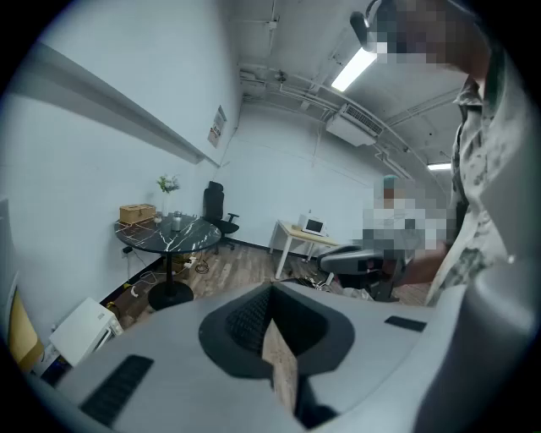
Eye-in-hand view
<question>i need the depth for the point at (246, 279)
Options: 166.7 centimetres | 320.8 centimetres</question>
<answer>166.7 centimetres</answer>
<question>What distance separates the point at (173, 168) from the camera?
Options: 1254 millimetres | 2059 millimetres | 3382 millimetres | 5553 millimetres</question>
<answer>1254 millimetres</answer>
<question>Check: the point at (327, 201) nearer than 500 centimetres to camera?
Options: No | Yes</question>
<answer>Yes</answer>
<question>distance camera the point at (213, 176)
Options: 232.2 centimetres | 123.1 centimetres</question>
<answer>232.2 centimetres</answer>
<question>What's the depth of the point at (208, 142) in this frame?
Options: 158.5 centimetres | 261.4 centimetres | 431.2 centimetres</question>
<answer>158.5 centimetres</answer>
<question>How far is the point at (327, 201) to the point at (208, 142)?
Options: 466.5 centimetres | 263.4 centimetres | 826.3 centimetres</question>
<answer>263.4 centimetres</answer>
